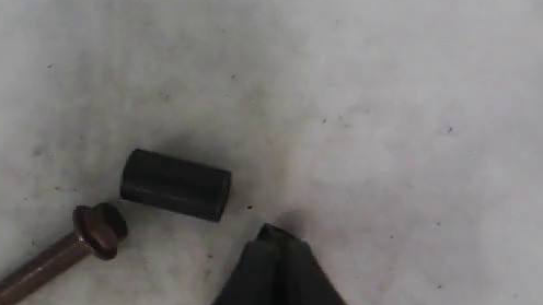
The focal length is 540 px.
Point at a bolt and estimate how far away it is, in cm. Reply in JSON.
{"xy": [26, 285], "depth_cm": 18.0}
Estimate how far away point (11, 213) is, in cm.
19.0
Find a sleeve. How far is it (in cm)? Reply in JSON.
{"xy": [176, 185], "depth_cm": 17.8}
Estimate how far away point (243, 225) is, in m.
0.191
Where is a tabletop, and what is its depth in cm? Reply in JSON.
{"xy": [408, 53], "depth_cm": 19.6}
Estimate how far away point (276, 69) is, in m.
0.195
